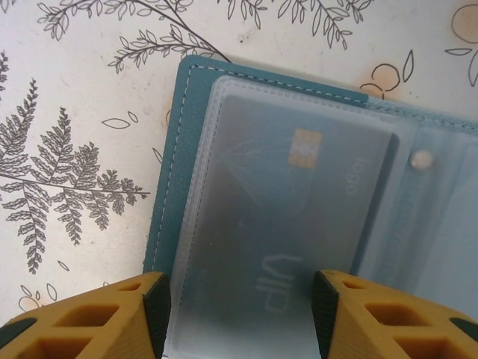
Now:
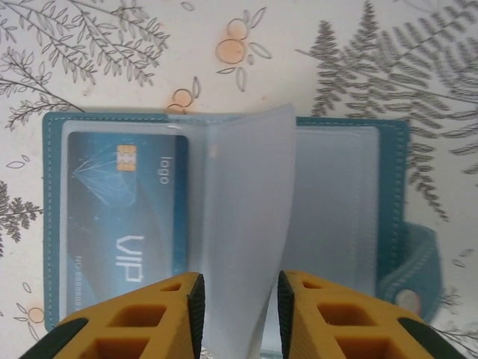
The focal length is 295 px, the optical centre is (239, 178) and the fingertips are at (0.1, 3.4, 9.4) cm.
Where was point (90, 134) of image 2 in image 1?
[257, 105]
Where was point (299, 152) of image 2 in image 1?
out of view
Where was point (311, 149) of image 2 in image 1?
out of view
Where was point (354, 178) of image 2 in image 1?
out of view
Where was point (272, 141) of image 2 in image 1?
out of view
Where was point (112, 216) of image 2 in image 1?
[264, 225]
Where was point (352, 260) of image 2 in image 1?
out of view
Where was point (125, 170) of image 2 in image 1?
[298, 165]
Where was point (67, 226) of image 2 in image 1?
[196, 226]
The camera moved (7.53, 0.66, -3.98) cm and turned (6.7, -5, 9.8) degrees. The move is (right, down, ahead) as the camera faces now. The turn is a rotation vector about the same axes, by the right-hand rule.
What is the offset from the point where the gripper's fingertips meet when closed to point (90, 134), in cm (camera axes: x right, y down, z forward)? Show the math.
Same point in image 1: (257, 105)
Lens distortion: small
Corrected for the turn = (257, 105) rotated by (-6.7, 5, -9.8) degrees = (273, 136)
Parallax in x = 273 - 90 = 183 px
Pixels from centre = 273 - 239 = 34 px
Depth = (focal length * move right - pixels from centre * move ahead) / parallax = (295 * 7.53 - 34 * (-3.98)) / 183 = (2221.35 - (-135.32)) / 183 = 2356.67 / 183 = 12.9 cm
Right of the camera = (x - centre x) * depth / focal length = (90 - 239) * 12.9 / 295 = -6.5 cm
Down from the camera = (y - centre y) * depth / focal length = (134 - 178) * 12.9 / 295 = -1.9 cm
From the fingertips = (right, down, depth) - fingertips = (-6.5, -1.9, 12.9) - (0.1, 3.4, 9.4) = (-6.6, -5.3, 3.5) cm
Is that point where the fingertips would close? no
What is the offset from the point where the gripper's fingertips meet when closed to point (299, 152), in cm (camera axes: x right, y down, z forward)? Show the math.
Same point in image 1: out of view, so can't triangulate
Estimated depth ≈ 12.1 cm
Right of the camera = (x - centre x) * depth / focal length = (299 - 239) * 12.1 / 295 = 2.5 cm
Down from the camera = (y - centre y) * depth / focal length = (152 - 178) * 12.1 / 295 = -1.1 cm
From the fingertips = (right, down, depth) - fingertips = (2.5, -1.1, 12.1) - (0.1, 3.4, 9.4) = (2.4, -4.5, 2.7) cm
Is that point where the fingertips would close? no
